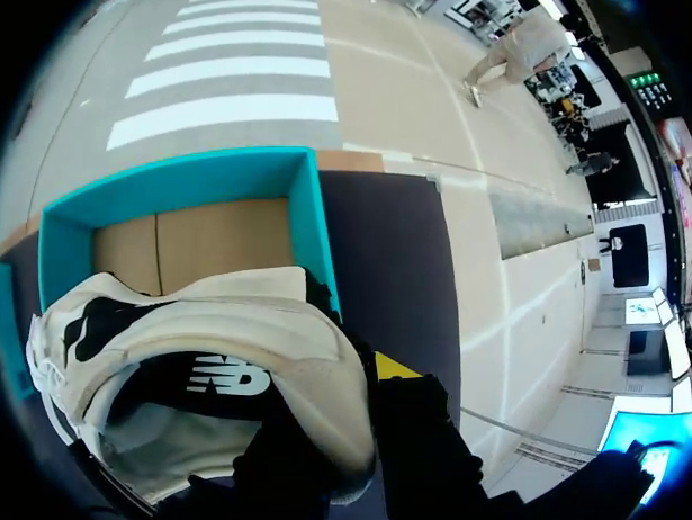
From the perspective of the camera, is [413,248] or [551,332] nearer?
[413,248]

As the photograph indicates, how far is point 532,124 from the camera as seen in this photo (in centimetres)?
273.7

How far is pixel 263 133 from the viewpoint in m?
1.059

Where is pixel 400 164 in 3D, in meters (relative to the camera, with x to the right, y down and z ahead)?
(0.338, -0.609, 1.401)

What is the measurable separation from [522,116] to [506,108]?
670 millimetres

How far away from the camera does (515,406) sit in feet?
5.784

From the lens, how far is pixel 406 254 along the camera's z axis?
16.67 inches

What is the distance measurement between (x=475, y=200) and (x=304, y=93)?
146.9 cm

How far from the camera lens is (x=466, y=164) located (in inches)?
65.67

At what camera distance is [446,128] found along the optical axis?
163.9cm

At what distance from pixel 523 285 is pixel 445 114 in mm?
1776

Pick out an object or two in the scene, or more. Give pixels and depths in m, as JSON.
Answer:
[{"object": "shoe", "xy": [209, 321], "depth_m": 0.074}]

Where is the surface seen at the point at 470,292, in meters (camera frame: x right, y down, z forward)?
(0.887, 0.225, 1.512)

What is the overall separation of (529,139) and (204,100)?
13.247 feet

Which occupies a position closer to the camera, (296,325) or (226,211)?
(296,325)

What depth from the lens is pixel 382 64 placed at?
1.488 metres

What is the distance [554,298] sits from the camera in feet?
7.169

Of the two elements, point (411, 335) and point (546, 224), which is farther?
point (546, 224)
